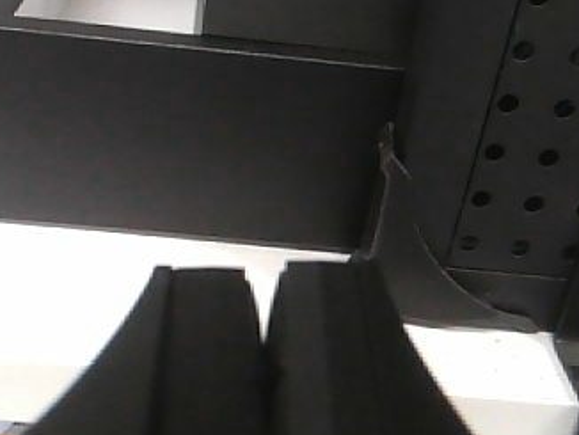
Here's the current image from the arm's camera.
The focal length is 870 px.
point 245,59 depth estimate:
26.4cm
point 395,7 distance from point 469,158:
5.8cm
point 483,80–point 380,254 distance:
6.3cm
